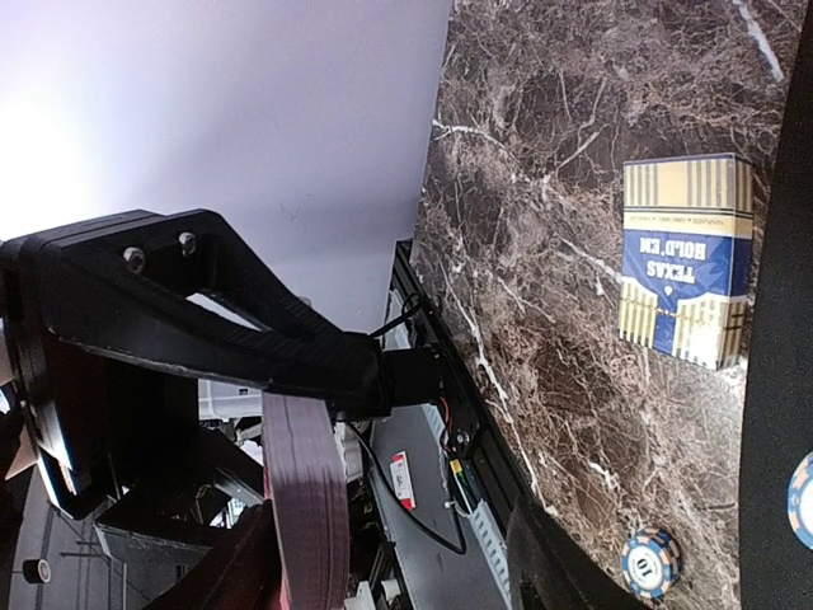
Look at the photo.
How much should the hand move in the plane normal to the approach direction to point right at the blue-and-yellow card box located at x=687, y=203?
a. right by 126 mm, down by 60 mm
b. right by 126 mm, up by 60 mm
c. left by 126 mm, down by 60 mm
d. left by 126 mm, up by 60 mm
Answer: b
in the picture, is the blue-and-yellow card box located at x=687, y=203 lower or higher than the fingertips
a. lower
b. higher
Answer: b
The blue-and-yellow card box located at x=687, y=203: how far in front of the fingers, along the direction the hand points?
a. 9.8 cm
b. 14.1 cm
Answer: a
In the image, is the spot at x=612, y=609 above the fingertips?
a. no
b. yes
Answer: a
